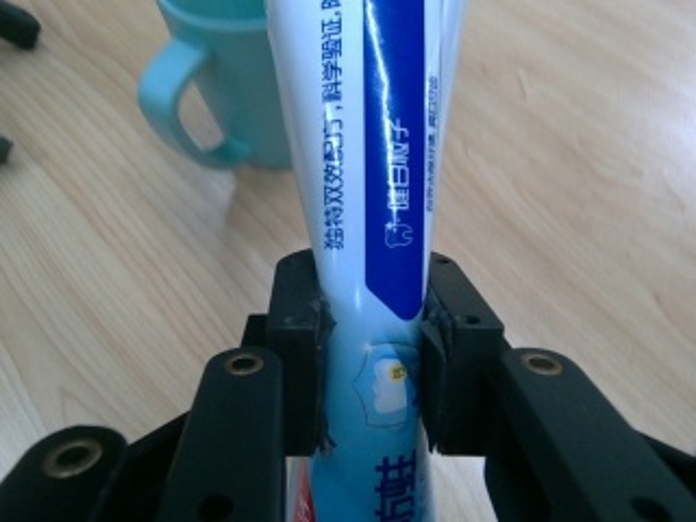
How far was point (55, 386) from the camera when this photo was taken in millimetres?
211

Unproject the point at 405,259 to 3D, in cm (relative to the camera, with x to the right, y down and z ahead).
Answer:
(0.9, 0.0, 8.0)

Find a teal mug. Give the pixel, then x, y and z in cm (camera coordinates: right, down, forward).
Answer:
(220, 90), at (-5.3, -7.1, 19.3)

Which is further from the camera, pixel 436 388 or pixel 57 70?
pixel 57 70

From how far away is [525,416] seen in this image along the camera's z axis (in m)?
0.063

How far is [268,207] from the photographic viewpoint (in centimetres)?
24.7

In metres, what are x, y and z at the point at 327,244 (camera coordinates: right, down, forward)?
(-0.004, -0.003, 0.080)

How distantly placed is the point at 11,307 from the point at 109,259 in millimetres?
52

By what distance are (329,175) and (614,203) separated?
0.222 meters

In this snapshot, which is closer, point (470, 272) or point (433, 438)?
point (433, 438)

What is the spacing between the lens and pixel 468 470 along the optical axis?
0.200 m

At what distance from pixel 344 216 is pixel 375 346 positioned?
23 mm

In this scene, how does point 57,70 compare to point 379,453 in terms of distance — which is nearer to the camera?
point 379,453

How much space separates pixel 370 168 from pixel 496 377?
0.038 m

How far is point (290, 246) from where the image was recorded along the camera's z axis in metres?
0.239

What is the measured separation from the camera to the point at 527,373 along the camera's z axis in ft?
0.226

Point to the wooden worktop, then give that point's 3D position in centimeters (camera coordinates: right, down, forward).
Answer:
[625,218], at (14.0, -2.1, 24.6)

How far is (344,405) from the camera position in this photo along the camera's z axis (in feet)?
0.264

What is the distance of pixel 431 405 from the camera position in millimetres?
79
